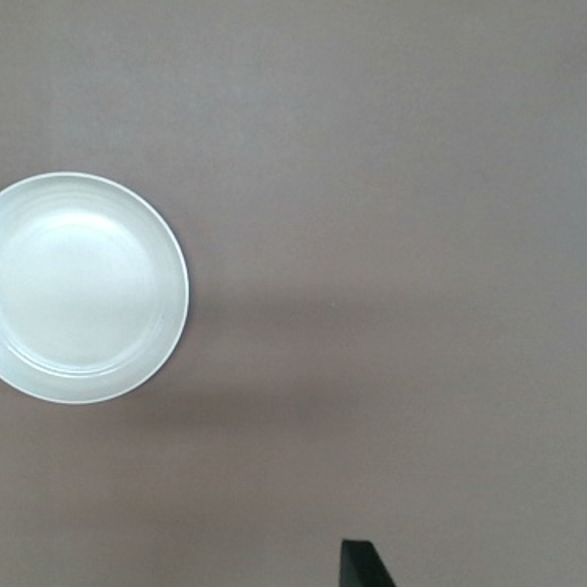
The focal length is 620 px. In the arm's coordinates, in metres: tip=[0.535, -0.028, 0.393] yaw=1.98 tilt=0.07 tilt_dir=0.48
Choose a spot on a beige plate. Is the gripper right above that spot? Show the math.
Beige plate: pixel (72, 288)
Going straight down, the gripper lands at: (184, 315)
Offset right in the image: about -0.097 m
Offset up in the image: about 0.022 m
Image right, in the arm's axes = (cos(yaw), sin(yaw)) = (cos(1.98), sin(1.98)) = (-0.398, 0.917)
Image up, in the arm's axes = (-sin(yaw), cos(yaw)) = (-0.917, -0.398)
Move = offset right * image right + offset up * image up = -0.097 * (-0.398, 0.917) + 0.022 * (-0.917, -0.398) = (0.018, -0.098) m
New position = tip + move = (0.535, -0.028) + (0.018, -0.098) = (0.553, -0.126) m
Distance to move = sqrt(0.018^2 + (-0.098)^2) = 0.100 m
Lined up (within 0.02 m)? 0.100 >= 0.02, so no
